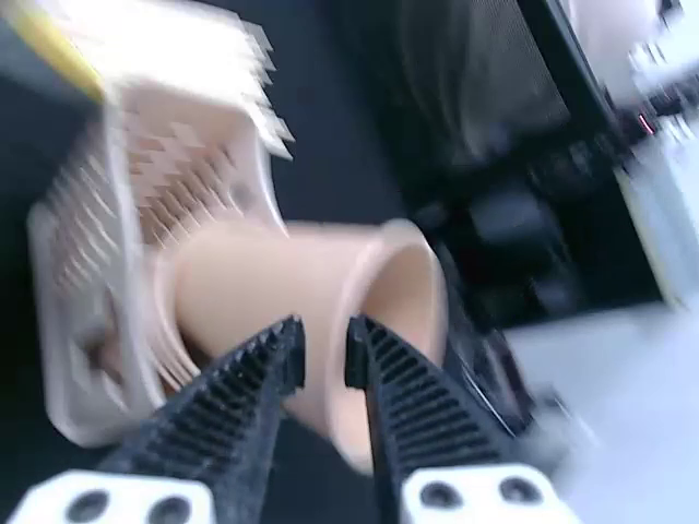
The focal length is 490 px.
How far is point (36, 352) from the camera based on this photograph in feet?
0.984

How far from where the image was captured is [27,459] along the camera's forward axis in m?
0.281

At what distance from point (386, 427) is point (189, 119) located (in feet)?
0.714

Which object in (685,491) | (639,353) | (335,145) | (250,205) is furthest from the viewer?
(639,353)

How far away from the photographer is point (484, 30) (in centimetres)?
63.3

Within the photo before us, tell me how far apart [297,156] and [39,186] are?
9.34 inches

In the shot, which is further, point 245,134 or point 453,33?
point 453,33

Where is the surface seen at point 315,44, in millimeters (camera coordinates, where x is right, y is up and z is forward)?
(-33, 244, 576)

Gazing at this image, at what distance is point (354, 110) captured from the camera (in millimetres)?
589

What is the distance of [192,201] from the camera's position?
29.8 cm

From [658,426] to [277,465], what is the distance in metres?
1.109

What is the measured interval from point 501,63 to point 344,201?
1.003 feet

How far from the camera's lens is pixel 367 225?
543 mm

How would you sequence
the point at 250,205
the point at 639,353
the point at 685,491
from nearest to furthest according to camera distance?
the point at 250,205, the point at 685,491, the point at 639,353

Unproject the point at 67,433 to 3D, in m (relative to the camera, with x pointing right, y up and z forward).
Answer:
(-0.162, -0.105, 0.291)

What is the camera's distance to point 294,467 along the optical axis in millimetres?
392

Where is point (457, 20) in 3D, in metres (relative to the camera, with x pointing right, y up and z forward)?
(0.146, 0.302, 0.640)

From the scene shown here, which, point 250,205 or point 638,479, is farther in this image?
point 638,479

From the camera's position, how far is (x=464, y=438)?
3.51 inches

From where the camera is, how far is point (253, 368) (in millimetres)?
112

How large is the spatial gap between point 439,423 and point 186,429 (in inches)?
1.84

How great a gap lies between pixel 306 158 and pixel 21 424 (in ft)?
1.091

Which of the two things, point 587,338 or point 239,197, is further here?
point 587,338
